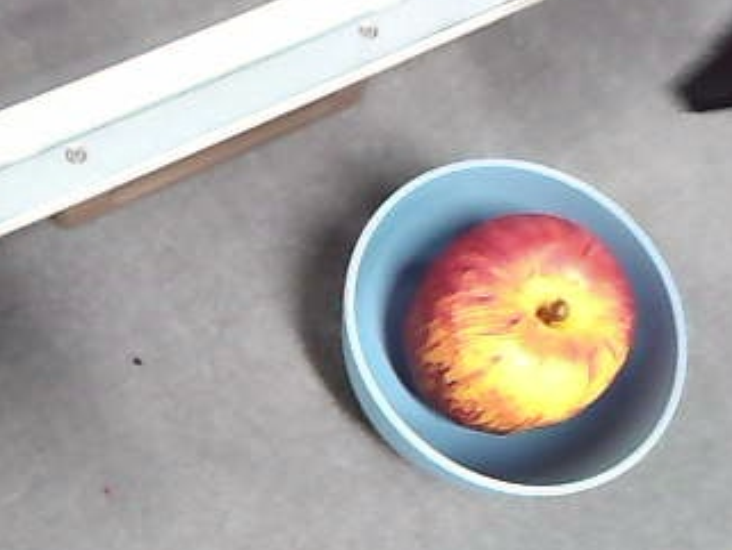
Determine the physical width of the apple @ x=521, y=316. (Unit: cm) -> That'd be about 7.6 centimeters.
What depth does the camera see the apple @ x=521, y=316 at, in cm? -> 33.5 centimeters.
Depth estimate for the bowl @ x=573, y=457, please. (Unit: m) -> Somewhere near 0.359 meters.
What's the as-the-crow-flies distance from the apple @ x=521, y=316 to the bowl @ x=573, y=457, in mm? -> approx 58 millimeters
